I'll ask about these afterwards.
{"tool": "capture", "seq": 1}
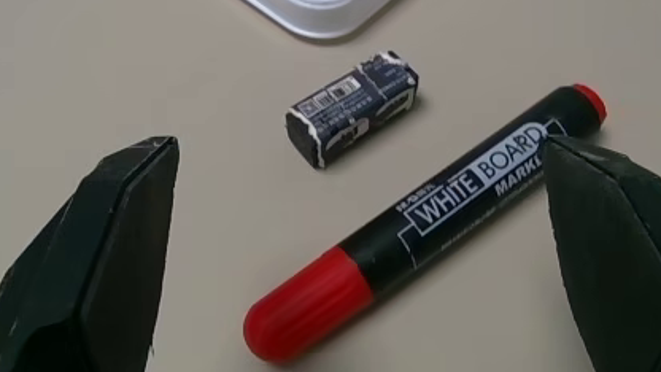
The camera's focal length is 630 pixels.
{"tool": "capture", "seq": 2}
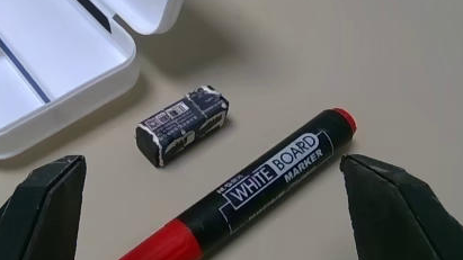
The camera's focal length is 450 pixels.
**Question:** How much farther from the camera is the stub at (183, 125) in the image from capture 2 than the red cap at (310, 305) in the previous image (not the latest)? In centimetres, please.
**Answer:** 3.4 cm.

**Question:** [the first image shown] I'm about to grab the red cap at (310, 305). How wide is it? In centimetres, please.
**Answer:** Approx. 1.6 cm.

